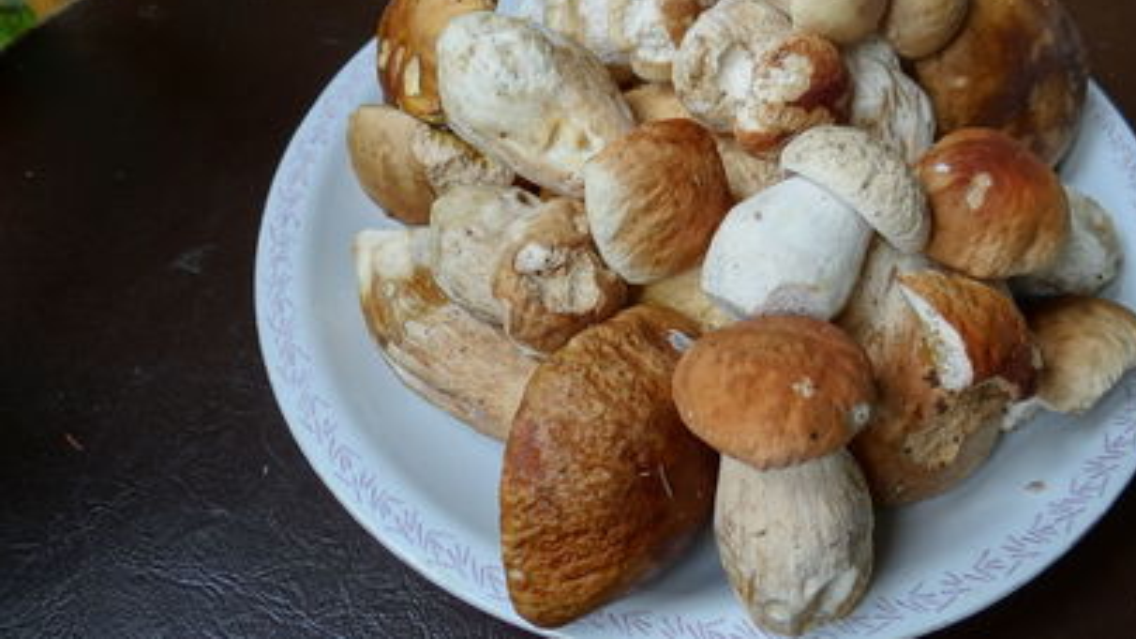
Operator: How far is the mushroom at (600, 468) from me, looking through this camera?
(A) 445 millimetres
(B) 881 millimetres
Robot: (A)
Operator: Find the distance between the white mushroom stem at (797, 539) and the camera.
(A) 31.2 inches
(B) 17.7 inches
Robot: (B)
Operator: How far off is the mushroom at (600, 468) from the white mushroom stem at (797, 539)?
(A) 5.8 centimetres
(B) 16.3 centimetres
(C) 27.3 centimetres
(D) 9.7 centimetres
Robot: (A)
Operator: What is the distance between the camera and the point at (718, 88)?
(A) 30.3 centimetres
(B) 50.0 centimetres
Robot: (B)
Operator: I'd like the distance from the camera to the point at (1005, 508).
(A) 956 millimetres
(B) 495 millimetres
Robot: (B)
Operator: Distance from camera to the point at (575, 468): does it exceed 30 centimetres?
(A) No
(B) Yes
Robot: (B)
